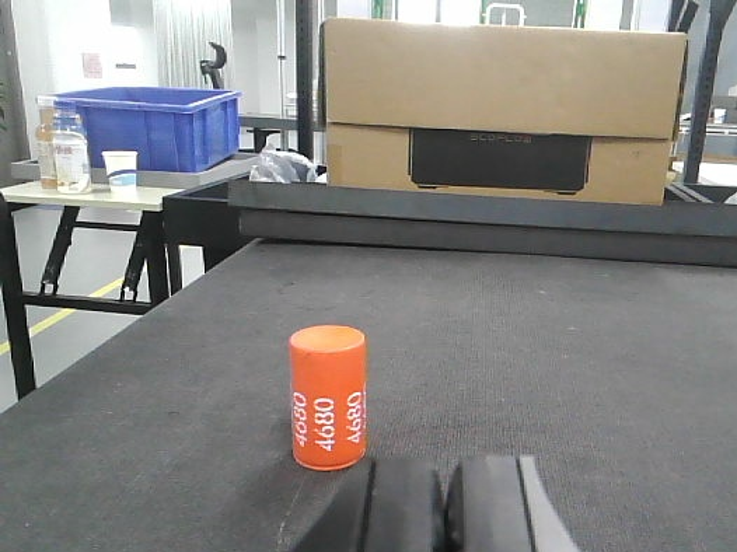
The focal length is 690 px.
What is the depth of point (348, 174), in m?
0.919
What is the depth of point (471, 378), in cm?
55.7
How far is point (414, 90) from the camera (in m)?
0.878
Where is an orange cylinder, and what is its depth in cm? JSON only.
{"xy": [328, 397], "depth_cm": 40.4}
